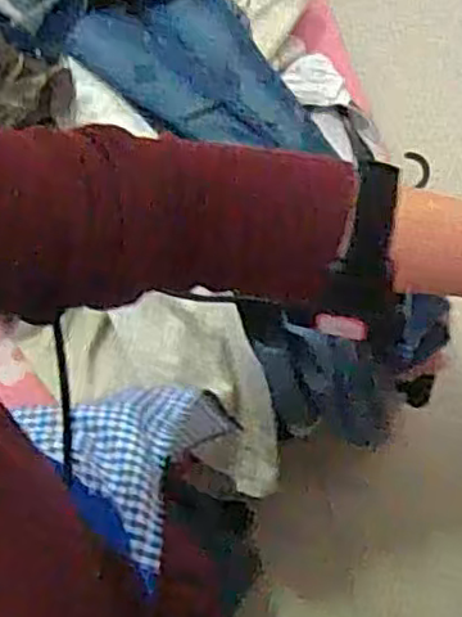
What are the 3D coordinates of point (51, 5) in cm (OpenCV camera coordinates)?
(-26.8, -45.0, 114.3)

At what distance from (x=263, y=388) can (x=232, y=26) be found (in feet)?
1.762

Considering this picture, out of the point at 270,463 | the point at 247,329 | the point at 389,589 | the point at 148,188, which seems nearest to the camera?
the point at 148,188

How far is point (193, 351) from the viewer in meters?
1.083

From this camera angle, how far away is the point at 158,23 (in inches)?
44.50

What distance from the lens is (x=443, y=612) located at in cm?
142.1

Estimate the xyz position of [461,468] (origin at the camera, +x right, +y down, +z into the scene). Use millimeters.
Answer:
(411, 281, 1456)

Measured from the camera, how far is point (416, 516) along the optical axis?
1487mm

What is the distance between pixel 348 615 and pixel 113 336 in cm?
72.9

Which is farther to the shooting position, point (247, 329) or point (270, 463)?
point (270, 463)

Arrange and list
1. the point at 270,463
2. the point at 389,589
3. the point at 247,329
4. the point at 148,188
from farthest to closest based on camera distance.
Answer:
the point at 389,589 → the point at 270,463 → the point at 247,329 → the point at 148,188

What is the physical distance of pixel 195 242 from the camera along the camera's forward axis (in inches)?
16.24

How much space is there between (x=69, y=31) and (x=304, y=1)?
367 millimetres

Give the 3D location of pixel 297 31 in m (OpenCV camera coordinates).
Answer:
(0.106, -0.442, 1.228)

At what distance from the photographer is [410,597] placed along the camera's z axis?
1451 millimetres

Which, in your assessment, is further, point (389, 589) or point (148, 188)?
point (389, 589)

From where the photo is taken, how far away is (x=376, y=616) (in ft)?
4.775

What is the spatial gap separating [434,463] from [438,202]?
45.66 inches

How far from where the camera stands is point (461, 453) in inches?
57.20

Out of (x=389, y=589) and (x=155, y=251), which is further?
(x=389, y=589)

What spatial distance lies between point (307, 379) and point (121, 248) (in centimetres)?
72.1

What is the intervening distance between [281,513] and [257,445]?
1.463ft

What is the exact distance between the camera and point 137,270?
40.2cm
